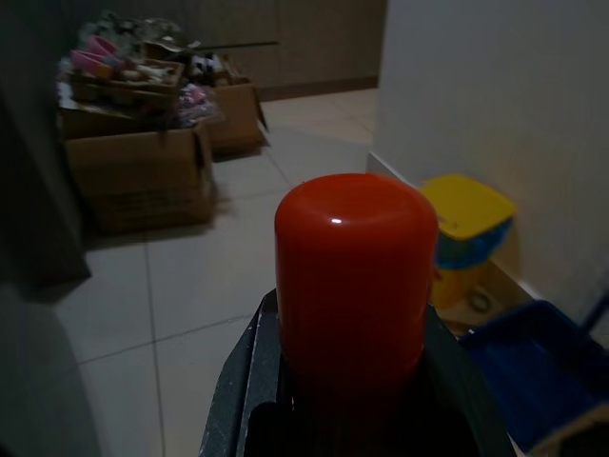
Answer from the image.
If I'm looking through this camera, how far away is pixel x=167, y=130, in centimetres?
roughly 109.9 cm
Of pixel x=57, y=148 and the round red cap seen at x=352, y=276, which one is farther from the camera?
pixel x=57, y=148
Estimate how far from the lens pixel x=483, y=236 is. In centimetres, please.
roughly 86.5 cm
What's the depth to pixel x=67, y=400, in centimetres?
roughly 83.9 cm
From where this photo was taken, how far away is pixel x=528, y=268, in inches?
roughly 36.6 in
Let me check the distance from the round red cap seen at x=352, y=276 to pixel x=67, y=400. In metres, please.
roughly 1.010 m
